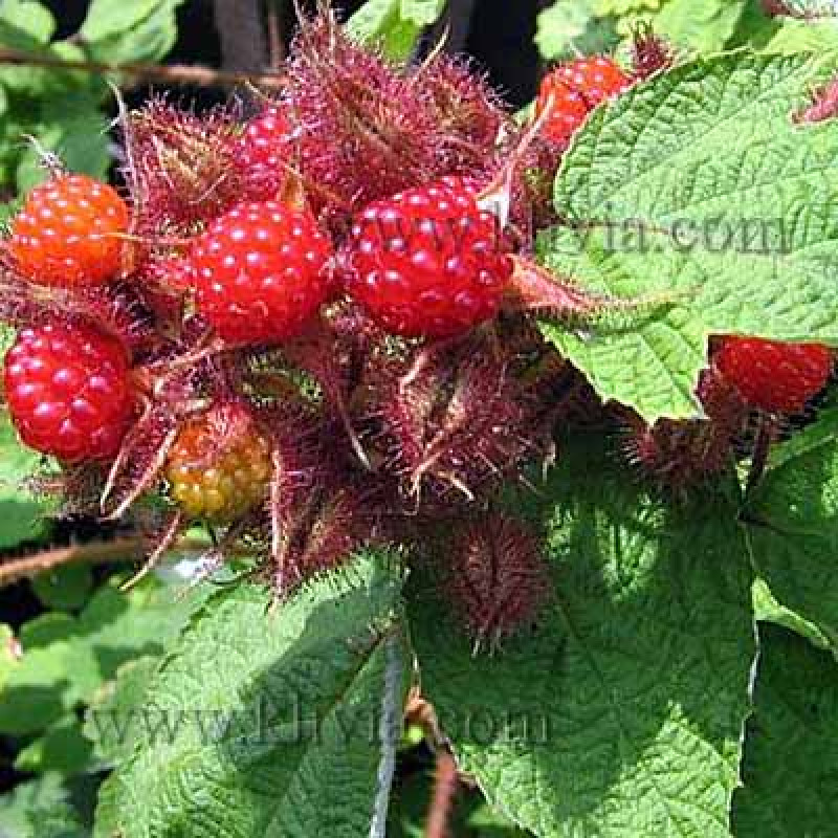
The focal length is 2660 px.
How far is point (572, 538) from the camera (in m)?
0.26
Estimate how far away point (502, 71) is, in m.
0.48
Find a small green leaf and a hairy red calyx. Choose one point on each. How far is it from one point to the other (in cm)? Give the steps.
Small green leaf: pixel (58, 750), depth ≈ 40.4 cm
Hairy red calyx: pixel (495, 578), depth ≈ 24.6 cm
Offset across the image ≈ 7.1 cm
Depth offset = 40.4 - 24.6 = 15.8 cm
Distance = √(offset across the image² + depth offset²) = √(7.1² + 15.8²) = 17.3 cm
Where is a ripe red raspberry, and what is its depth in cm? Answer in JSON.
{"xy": [427, 262], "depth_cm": 22.4}
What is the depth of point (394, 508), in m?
0.24
